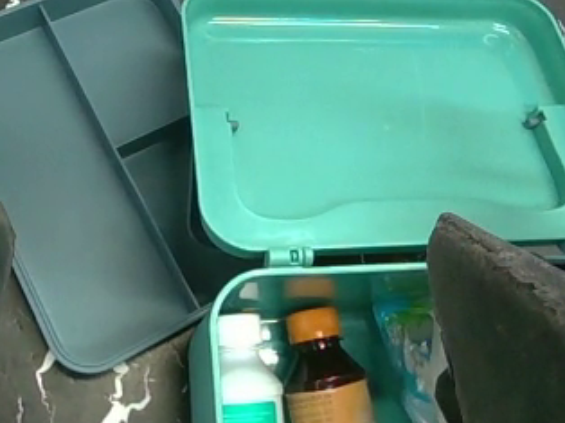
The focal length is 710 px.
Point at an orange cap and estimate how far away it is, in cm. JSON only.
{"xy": [312, 324], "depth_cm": 37.6}
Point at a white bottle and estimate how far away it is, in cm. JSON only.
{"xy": [251, 389], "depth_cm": 35.2}
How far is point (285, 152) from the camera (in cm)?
35.3
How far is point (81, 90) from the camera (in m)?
0.418
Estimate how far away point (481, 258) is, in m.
0.120
